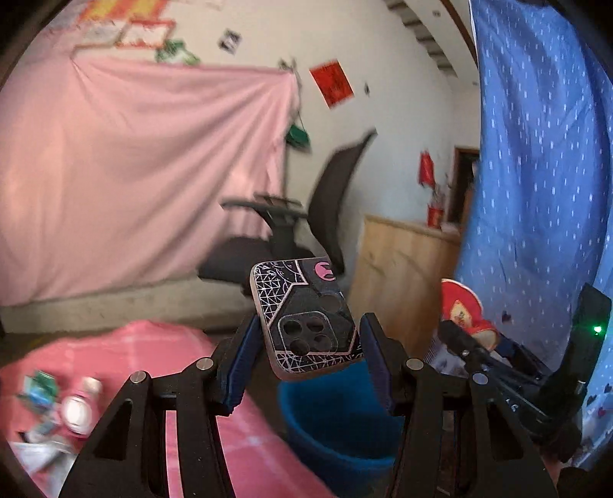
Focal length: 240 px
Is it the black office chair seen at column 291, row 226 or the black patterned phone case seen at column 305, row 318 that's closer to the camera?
I'd say the black patterned phone case.
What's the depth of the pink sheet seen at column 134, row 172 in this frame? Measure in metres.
Somewhere near 0.78 metres.
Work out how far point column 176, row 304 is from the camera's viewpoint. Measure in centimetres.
Estimated at 112 centimetres.
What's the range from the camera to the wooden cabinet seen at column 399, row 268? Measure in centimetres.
Estimated at 68 centimetres.
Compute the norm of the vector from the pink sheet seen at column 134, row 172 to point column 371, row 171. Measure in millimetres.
It comes to 1675 millimetres.
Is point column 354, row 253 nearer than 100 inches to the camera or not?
Yes
